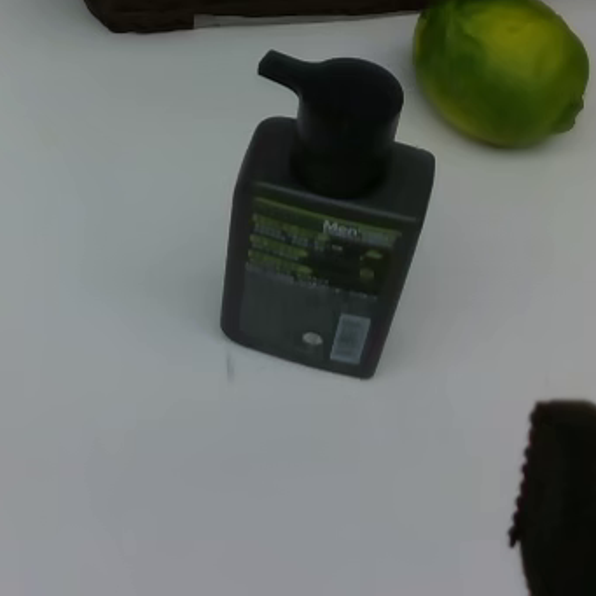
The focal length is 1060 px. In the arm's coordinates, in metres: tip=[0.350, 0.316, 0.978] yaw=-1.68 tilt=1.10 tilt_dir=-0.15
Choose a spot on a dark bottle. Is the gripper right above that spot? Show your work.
Dark bottle: pixel (332, 198)
Spot straight below the gripper: below the image
Error right in the image ~ 0.071 m
Error up in the image ~ 0.163 m
Image right, in the arm's axes = (cos(yaw), sin(yaw)) = (cos(-1.68), sin(-1.68)) = (-0.109, -0.994)
Image up, in the arm's axes = (-sin(yaw), cos(yaw)) = (0.994, -0.109)
Move = error right * image right + error up * image up = 0.071 * (-0.109, -0.994) + 0.163 * (0.994, -0.109) = (0.154, -0.088) m
Target = tip + move = (0.350, 0.316) + (0.154, -0.088) = (0.504, 0.228) m
Distance to move = sqrt(0.154**2 + (-0.088)**2) = 0.177 m
Lined up (within 0.02 m)? 0.177 >= 0.02, so no
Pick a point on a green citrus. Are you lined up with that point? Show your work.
Green citrus: pixel (504, 67)
Spot straight below the gripper: below the image
Error right in the image ~ 0.168 m
Error up in the image ~ 0.277 m
Image right, in the arm's axes = (cos(yaw), sin(yaw)) = (cos(-1.68), sin(-1.68)) = (-0.109, -0.994)
Image up, in the arm's axes = (-sin(yaw), cos(yaw)) = (0.994, -0.109)
Move = error right * image right + error up * image up = 0.168 * (-0.109, -0.994) + 0.277 * (0.994, -0.109) = (0.257, -0.197) m
Target = tip + move = (0.350, 0.316) + (0.257, -0.197) = (0.607, 0.119) m
Distance to move = sqrt(0.257**2 + (-0.197)**2) = 0.324 m
Lined up (within 0.02 m)? 0.324 >= 0.02, so no
